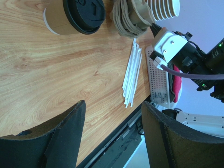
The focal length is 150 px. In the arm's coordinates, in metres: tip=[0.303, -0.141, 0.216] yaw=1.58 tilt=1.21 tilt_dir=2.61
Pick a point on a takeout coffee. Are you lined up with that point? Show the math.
Takeout coffee: at (74, 15)
Where the gripper would land if lowered straight down: (22, 99)
Error right in the image ≈ 0.036 m
Error up in the image ≈ 0.140 m
Image right, in the arm's axes = (cos(yaw), sin(yaw)) = (cos(1.58), sin(1.58)) = (-0.009, 1.000)
Image up, in the arm's axes = (-sin(yaw), cos(yaw)) = (-1.000, -0.009)
Move = error right × image right + error up × image up = 0.036 × (-0.009, 1.000) + 0.140 × (-1.000, -0.009) = (-0.140, 0.035) m
Target = tip + move = (0.303, -0.141) + (-0.140, 0.035) = (0.163, -0.106) m
Length of the move = √((-0.140)² + 0.035²) = 0.144 m
Lined up (within 0.02 m)? 0.144 ≥ 0.02, so no
